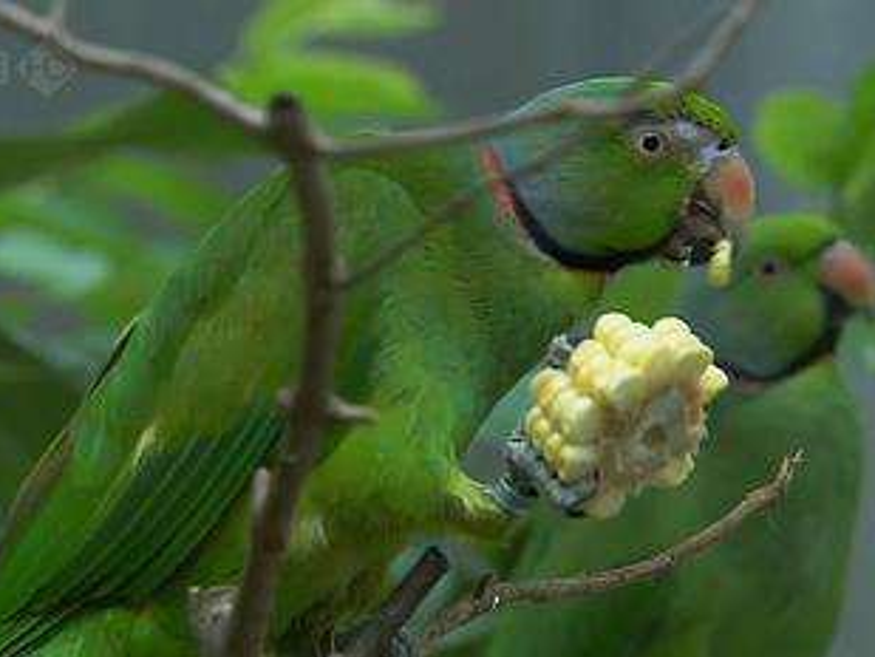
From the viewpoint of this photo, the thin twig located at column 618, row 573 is 0.876 metres away.
